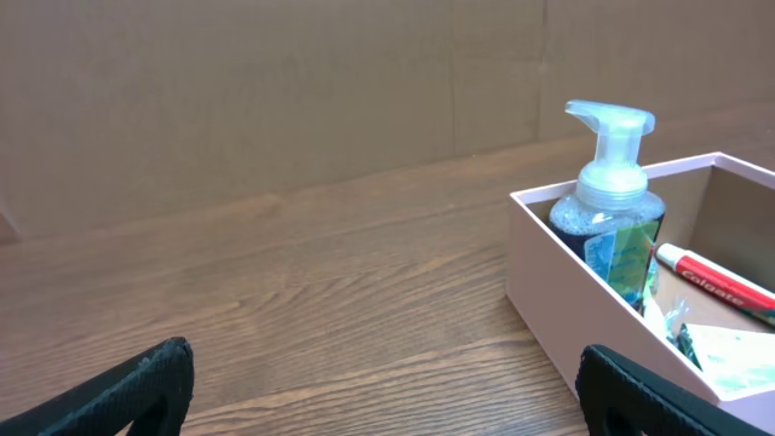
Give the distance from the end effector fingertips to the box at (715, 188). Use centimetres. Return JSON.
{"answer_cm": 36.7}
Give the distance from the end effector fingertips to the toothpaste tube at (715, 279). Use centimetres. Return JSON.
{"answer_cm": 34.2}
